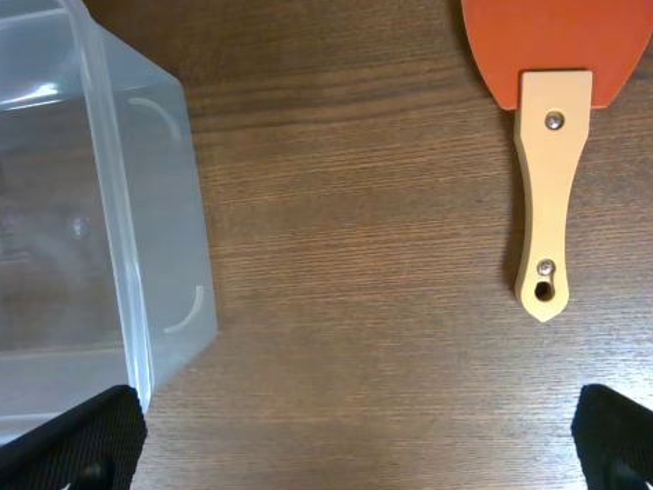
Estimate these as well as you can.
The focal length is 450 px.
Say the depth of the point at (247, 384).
~287 millimeters

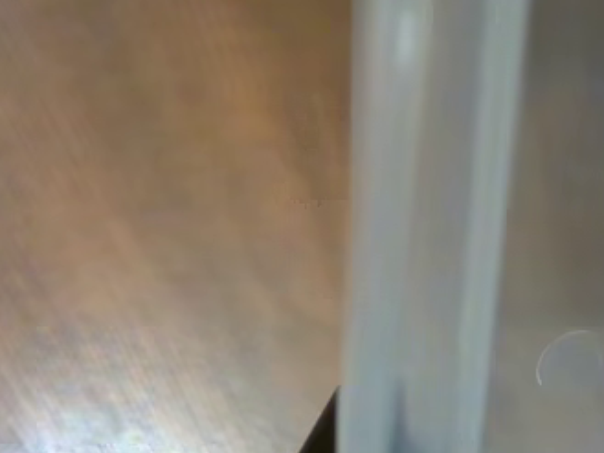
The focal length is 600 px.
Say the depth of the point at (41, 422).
~192 millimeters

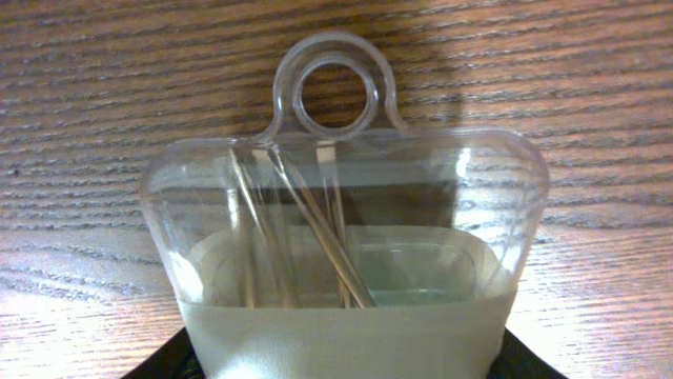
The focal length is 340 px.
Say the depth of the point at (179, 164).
~81 millimeters

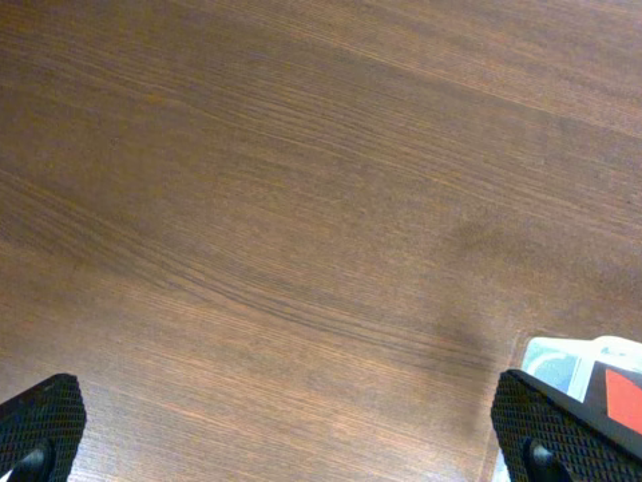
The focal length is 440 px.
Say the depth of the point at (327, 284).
~408 millimeters

